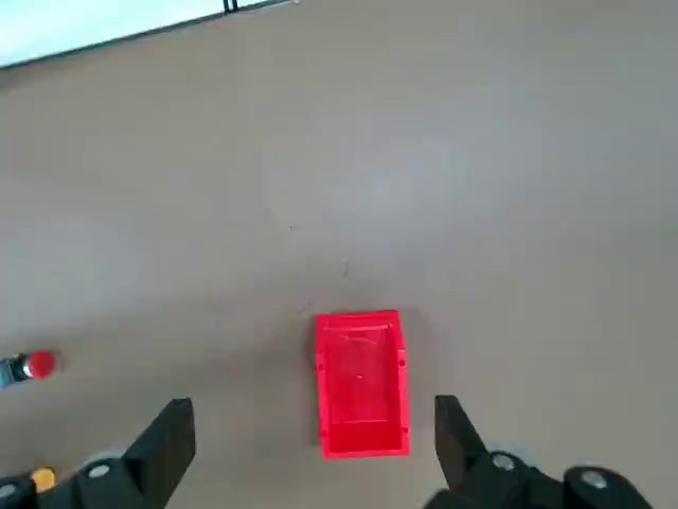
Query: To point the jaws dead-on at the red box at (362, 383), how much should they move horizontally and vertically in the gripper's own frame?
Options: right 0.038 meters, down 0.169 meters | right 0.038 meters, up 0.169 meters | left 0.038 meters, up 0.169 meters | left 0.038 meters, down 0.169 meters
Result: right 0.038 meters, down 0.169 meters
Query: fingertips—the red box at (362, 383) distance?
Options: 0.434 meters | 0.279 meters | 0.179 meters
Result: 0.434 meters
